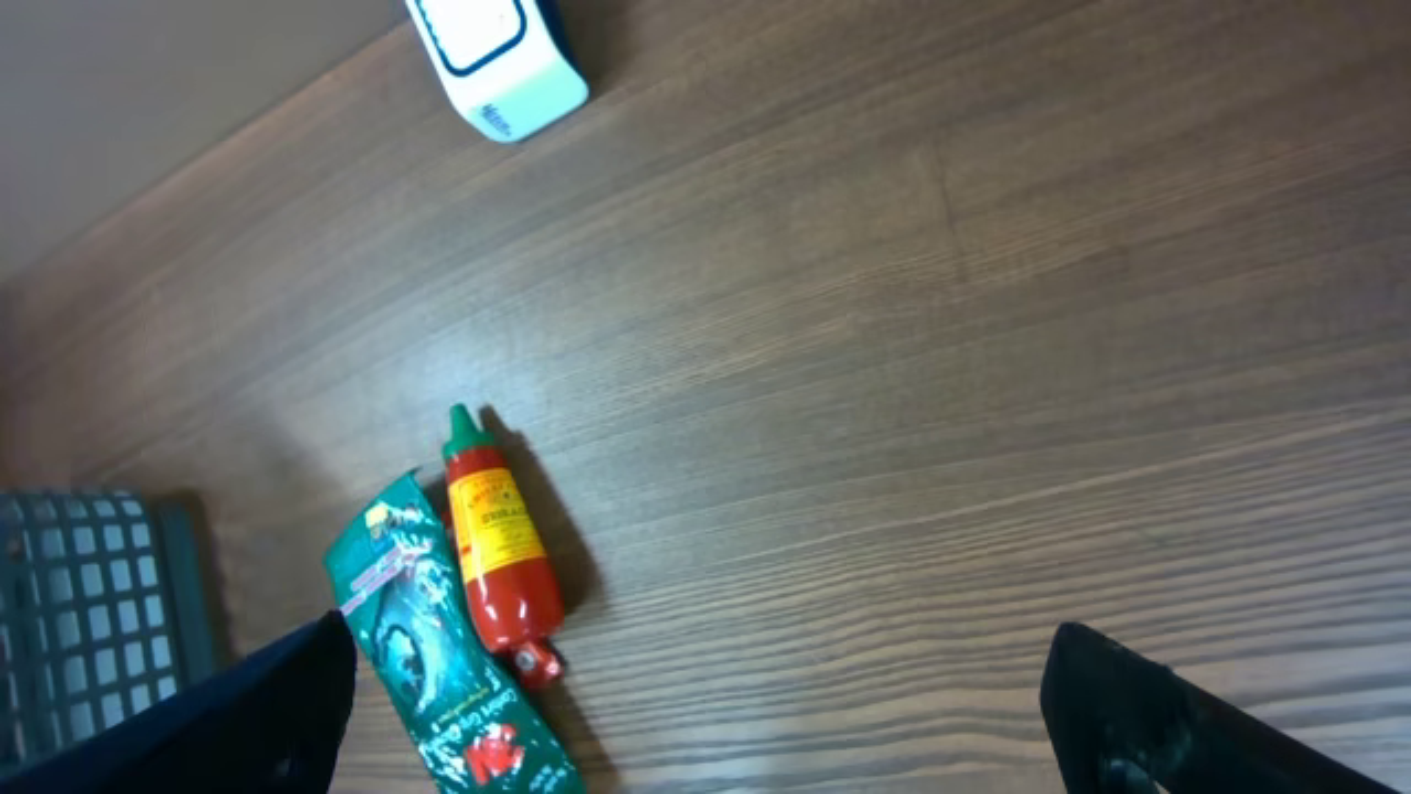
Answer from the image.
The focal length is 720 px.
the red bottle seen at (508, 574) width (real):
5.5cm
the red bottle seen at (508, 574) longest visible dimension:
20.9cm
distance camera to the mint-green packet seen at (488, 746):
52.1cm
the mint-green packet seen at (488, 746) ↔ the green cap seen at (468, 437) distance:
22.7cm
